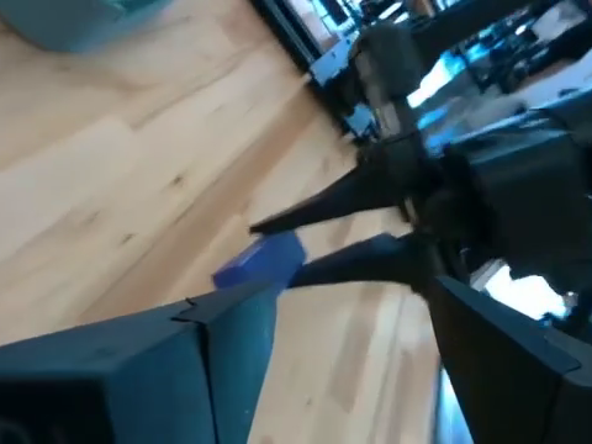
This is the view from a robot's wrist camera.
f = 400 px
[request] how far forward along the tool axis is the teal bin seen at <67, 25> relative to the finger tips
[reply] 20.9 cm ahead.
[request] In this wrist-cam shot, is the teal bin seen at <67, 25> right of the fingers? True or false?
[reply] False
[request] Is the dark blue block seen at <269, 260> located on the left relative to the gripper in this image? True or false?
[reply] True
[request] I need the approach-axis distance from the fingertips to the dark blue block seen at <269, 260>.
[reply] I'd say 8.2 cm.
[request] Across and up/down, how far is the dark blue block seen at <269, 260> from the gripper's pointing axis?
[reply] The gripper should go 3.3 cm to the left and 2.8 cm down.
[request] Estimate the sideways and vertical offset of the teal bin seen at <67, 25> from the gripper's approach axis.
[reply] To line the gripper up with the teal bin seen at <67, 25> in its own frame, it should move 18.4 cm to the left and 9.3 cm up.
